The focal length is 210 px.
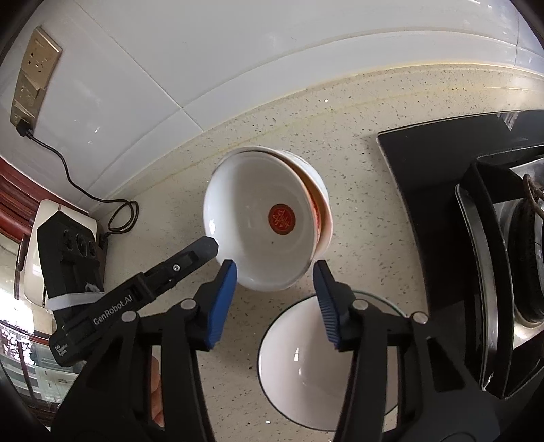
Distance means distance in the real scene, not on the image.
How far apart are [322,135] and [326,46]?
0.12m

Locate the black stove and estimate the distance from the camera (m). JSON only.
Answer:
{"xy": [442, 170], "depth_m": 0.168}

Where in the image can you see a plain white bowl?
[306, 367]

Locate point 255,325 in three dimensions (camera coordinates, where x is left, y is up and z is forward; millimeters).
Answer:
(23, -118, 198)

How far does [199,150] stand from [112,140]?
16.2 cm

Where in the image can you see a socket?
[34, 68]

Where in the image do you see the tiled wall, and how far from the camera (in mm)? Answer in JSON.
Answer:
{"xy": [204, 51], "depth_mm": 171}

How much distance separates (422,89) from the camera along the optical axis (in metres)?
0.20

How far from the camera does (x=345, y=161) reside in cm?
22.6

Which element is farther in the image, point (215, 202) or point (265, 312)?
point (265, 312)

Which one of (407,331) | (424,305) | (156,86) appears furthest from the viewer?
(156,86)

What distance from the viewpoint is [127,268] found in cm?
32.0

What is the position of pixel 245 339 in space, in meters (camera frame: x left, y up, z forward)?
(0.034, -0.135, 0.196)

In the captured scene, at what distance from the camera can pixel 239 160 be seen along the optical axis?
0.477ft

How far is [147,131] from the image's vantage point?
0.26 meters

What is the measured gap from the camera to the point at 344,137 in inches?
9.35

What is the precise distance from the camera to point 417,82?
0.20 m

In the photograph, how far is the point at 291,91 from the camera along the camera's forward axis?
239 millimetres

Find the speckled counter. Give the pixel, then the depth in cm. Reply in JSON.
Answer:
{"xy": [357, 153], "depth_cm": 22.3}

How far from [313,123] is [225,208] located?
178mm

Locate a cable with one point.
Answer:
(66, 167)

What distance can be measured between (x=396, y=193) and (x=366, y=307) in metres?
0.15

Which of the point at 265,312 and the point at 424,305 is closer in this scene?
the point at 424,305
